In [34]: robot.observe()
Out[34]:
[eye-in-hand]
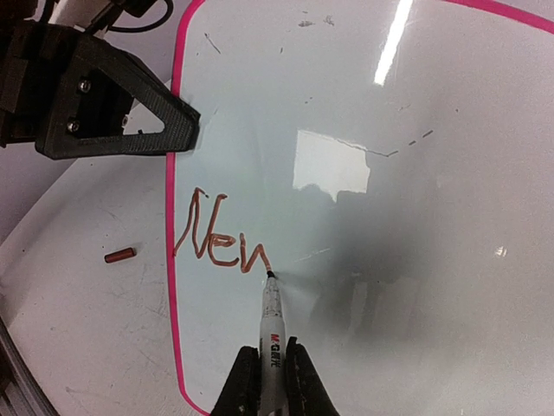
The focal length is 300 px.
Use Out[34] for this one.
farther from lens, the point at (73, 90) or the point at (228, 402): point at (73, 90)
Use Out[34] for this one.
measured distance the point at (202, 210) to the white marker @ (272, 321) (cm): 7
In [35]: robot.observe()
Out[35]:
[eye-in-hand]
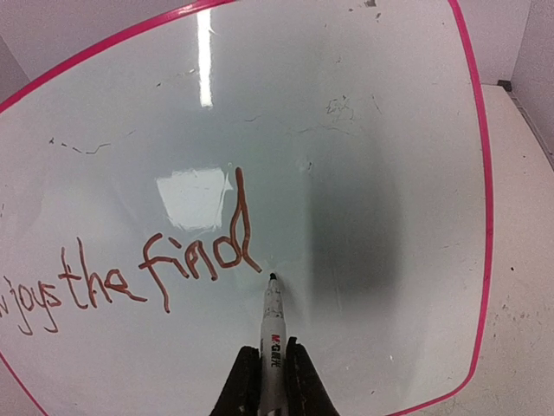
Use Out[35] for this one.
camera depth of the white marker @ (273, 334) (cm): 10
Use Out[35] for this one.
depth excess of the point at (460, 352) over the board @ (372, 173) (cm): 3
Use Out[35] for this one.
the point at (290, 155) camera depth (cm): 13
